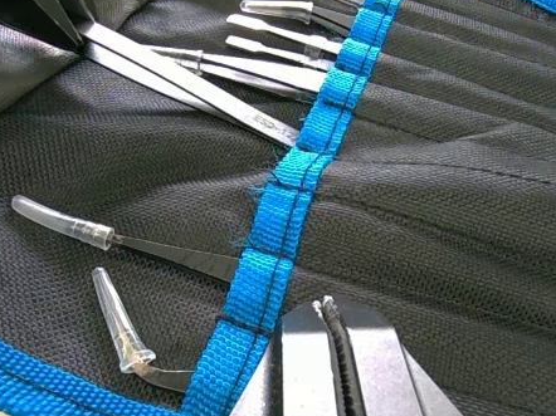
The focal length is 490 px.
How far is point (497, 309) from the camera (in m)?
0.115
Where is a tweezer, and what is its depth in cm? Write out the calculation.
Position in the image: (218, 265)
Opposite edges: (13, 208), (233, 272)
Apparent span = √((233 - 13)² + (272 - 208)²) = 229 px
Physical span ≈ 5.6 cm
Distance from the camera = focal length · physical span / apparent span = 490 · 5.6 / 229 = 12.0 cm
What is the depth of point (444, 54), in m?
0.176
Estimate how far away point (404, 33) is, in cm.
17.6
